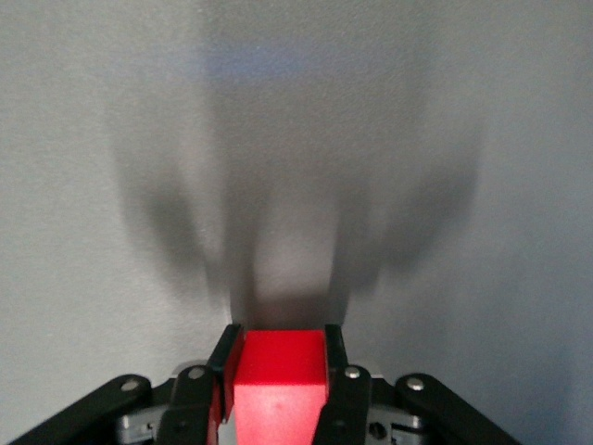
The point at (138, 121) is how far from the camera?
[A] 20.9 centimeters [B] 12.5 centimeters
Answer:
B
What's the camera depth reading for the red cube seen at (281, 380)?
[A] 11.9 centimeters [B] 7.7 centimeters
Answer:
A
Which has the larger distance to the camera, the point at (153, 40) or the point at (46, 343)?
[A] the point at (153, 40) [B] the point at (46, 343)
Answer:
B
How far is the point at (374, 57) to the red cube seen at (281, 380)?
[A] 11.7 centimeters [B] 22.2 centimeters
Answer:
A
Let me know the depth of the point at (285, 180).
[A] 6.7 centimeters [B] 3.3 centimeters [C] 13.8 centimeters [D] 1.6 centimeters
Answer:
C
